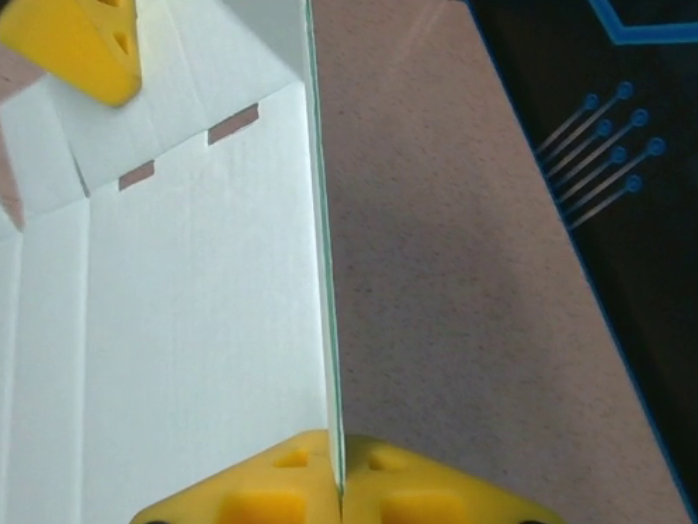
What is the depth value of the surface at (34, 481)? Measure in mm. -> 169
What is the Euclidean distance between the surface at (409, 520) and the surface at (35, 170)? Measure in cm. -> 17.9
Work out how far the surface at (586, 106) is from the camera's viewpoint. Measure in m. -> 0.632
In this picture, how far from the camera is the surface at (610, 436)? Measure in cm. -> 53.0
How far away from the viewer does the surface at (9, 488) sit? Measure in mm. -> 175
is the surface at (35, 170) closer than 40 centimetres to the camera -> yes
